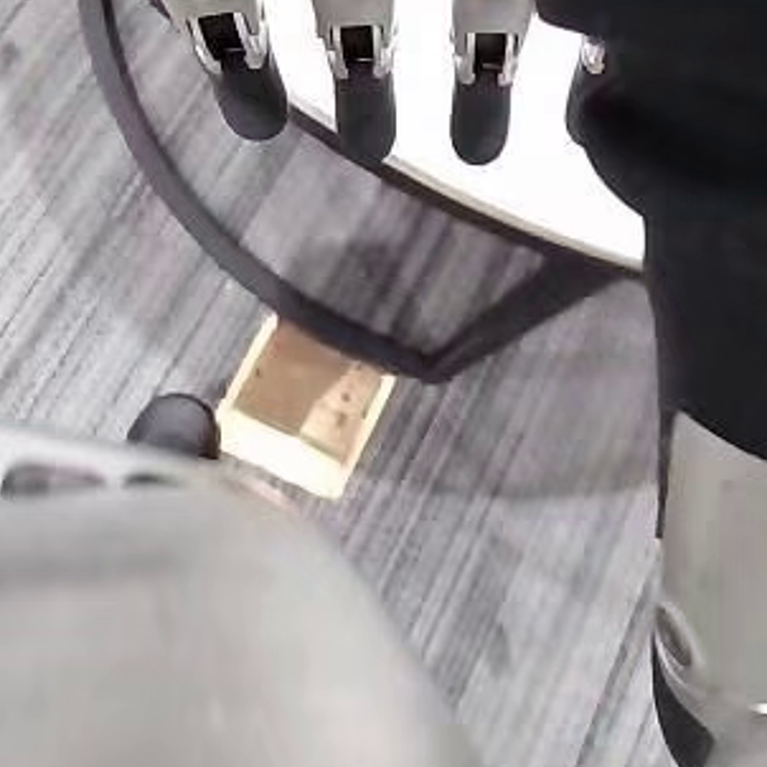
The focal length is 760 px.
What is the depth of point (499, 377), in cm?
64.3
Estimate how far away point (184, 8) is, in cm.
13.8
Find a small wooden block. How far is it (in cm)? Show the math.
Location: (306, 400)
Opposite edges: (235, 378), (365, 443)
Size in pixels = sqrt((365 - 235)**2 + (443 - 378)**2) = 145 px
Physical size ~ 11.4 cm
Distance = focal length * physical size / size in pixels = 760 * 11.4 / 145 = 59.8 cm
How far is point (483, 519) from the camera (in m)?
0.621
